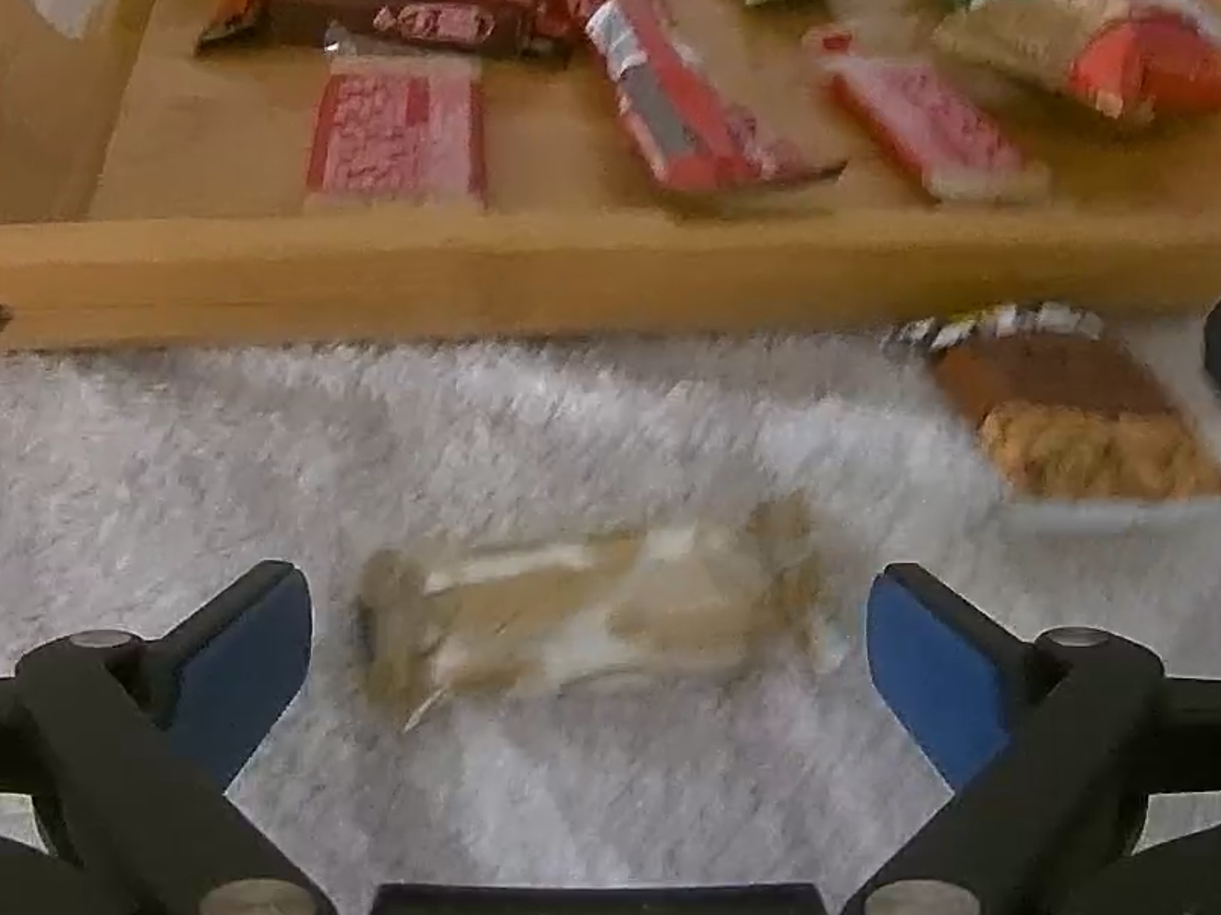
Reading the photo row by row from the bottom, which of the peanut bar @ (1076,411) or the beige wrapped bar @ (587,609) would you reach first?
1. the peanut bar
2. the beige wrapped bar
2
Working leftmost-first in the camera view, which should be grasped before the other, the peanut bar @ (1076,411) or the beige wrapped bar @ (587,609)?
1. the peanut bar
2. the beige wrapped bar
2
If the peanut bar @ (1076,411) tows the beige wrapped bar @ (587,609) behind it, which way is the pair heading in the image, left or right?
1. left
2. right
2
